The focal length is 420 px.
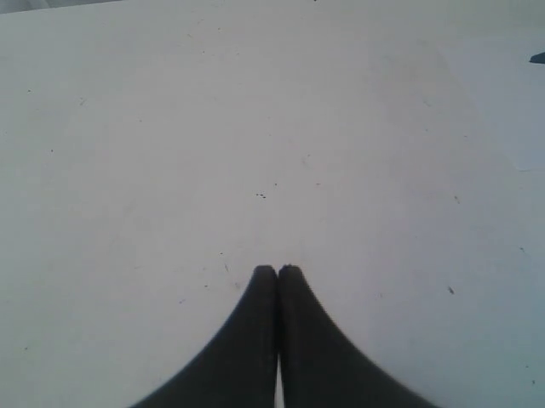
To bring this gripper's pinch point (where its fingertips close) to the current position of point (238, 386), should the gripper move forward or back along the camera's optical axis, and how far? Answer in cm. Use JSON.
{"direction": "back", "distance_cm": 5.6}

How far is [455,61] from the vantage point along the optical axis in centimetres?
41.3

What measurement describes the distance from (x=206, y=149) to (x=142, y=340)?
16.5 cm

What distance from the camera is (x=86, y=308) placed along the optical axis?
9.73 inches

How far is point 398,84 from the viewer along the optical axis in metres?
0.393

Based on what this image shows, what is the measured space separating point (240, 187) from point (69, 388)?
0.161m

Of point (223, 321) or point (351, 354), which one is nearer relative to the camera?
point (351, 354)

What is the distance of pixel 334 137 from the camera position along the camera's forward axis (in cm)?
34.4

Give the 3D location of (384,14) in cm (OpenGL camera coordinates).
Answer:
(13.6, 20.7, -51.0)

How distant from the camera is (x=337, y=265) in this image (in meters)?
0.253

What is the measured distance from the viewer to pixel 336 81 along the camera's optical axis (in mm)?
408

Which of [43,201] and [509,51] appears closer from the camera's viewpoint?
[43,201]

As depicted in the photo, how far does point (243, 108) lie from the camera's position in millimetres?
386

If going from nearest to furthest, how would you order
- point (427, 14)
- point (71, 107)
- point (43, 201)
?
1. point (43, 201)
2. point (71, 107)
3. point (427, 14)

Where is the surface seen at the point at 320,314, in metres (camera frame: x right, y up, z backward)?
(0.010, -0.028, -0.089)

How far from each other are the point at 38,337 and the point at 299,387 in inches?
8.81

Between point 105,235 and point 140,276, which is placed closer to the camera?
point 140,276

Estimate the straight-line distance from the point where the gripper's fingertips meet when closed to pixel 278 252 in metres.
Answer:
0.145

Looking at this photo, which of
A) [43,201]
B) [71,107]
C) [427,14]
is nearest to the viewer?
[43,201]

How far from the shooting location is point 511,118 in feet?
1.119

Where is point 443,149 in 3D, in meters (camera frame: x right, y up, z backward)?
(0.131, 0.027, -0.322)

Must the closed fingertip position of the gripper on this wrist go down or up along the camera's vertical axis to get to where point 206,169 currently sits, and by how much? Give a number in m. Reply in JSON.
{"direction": "up", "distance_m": 0.044}

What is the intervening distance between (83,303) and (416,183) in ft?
0.756

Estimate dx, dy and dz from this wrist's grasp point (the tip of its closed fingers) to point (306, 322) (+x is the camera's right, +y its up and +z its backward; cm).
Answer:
(0.5, 0.4, 3.4)

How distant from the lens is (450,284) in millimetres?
238

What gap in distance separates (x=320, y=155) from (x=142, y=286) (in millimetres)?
163

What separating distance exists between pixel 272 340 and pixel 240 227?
0.200 metres
